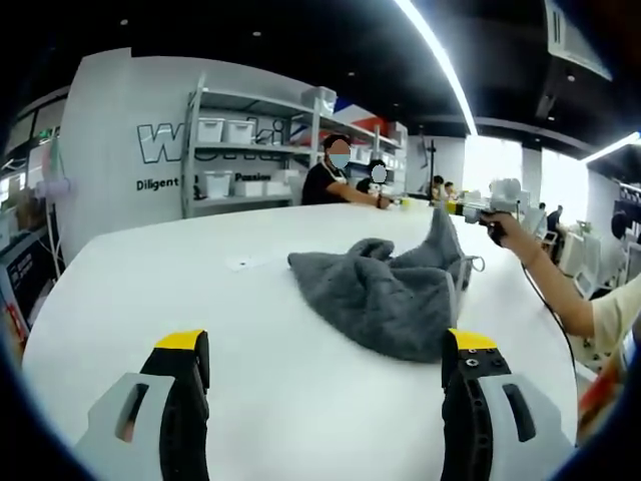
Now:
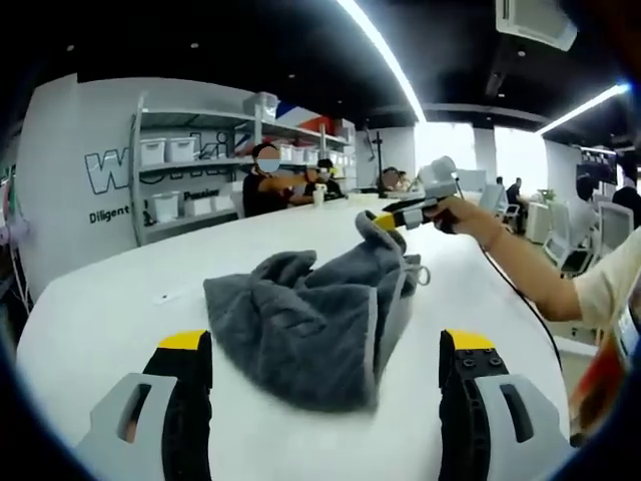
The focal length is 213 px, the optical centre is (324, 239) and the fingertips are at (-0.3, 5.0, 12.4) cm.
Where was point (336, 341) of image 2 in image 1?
[424, 308]
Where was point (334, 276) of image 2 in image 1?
[411, 262]
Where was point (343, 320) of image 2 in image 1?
[427, 293]
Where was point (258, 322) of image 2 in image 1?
[363, 289]
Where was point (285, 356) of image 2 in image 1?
[389, 316]
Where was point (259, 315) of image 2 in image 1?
[365, 283]
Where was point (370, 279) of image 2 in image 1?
[440, 266]
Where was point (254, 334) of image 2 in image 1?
[359, 298]
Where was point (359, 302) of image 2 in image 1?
[438, 281]
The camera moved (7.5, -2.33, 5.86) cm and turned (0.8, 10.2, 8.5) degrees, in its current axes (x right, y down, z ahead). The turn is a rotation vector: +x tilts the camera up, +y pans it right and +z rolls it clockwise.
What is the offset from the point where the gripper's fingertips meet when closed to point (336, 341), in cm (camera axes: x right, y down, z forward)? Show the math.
Same point in image 1: (424, 308)
Lens distortion: too large to triangulate
Estimated depth ≈ 17.3 cm
Right of the camera ≈ 1.0 cm
Down from the camera ≈ 9.0 cm
Offset = (right, down, depth) − fingertips = (1.0, 9.0, 17.3) − (-0.3, 5.0, 12.4) = (1.3, 4.0, 4.9) cm
Between the fingers? no
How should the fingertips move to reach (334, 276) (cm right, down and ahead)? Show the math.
Same point in image 1: (411, 262)
Lens distortion: too large to triangulate
Estimated depth ≈ 28.1 cm
Right of the camera = (x − centre x) × depth / focal length = (334 − 324) × 28.1 / 213 = 1.3 cm
Down from the camera = (y − centre y) × depth / focal length = (276 − 239) × 28.1 / 213 = 4.9 cm
Offset = (right, down, depth) − fingertips = (1.3, 4.9, 28.1) − (-0.3, 5.0, 12.4) = (1.6, -0.1, 15.7) cm
Between the fingers? no
